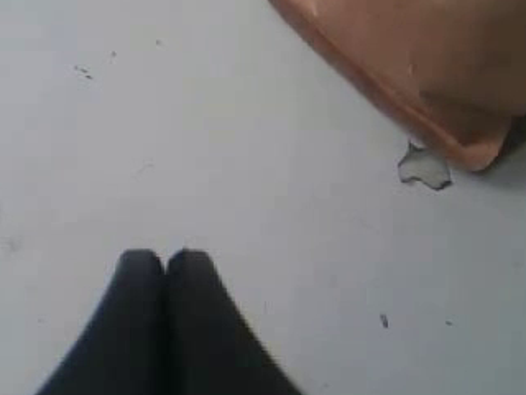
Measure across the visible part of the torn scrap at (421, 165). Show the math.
Real size ≈ 2.0 cm
Edges: (400, 161), (452, 173)
Size in pixels = √((452 - 400)² + (173 - 161)²) = 53 px
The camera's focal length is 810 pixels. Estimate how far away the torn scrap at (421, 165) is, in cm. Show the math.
Depth = focal length × real size / size in pixels = 810 × 2.0 / 53 = 30.6 cm
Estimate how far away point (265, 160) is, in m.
0.311
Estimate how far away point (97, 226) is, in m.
0.286
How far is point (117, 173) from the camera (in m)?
0.300
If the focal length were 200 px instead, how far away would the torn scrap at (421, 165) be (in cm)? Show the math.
Depth = focal length × real size / size in pixels = 200 × 2.0 / 53 = 7.5 cm
